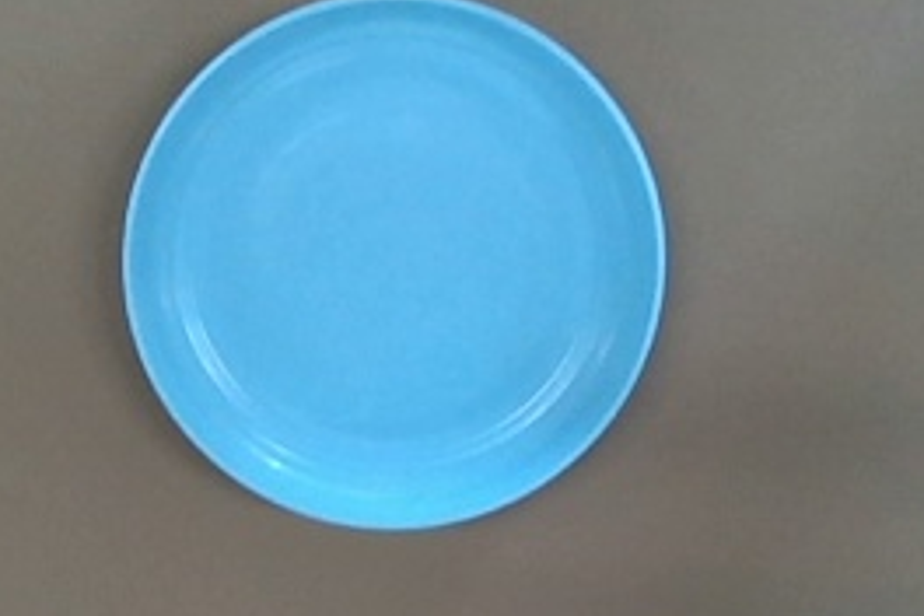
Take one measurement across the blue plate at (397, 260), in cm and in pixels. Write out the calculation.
True size ≈ 20.0 cm
Opposite edges: (124, 260), (666, 260)
Apparent size = 666 - 124 = 542 px
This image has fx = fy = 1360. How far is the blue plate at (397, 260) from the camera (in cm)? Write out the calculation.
Distance = focal length × true size / apparent size = 1360 × 20.0 / 542 = 50.2 cm
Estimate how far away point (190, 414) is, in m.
0.515
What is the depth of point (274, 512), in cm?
54.2
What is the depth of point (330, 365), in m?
0.523
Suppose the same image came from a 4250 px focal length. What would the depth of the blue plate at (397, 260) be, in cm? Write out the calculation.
Distance = focal length × true size / apparent size = 4250 × 20.0 / 542 = 156.8 cm
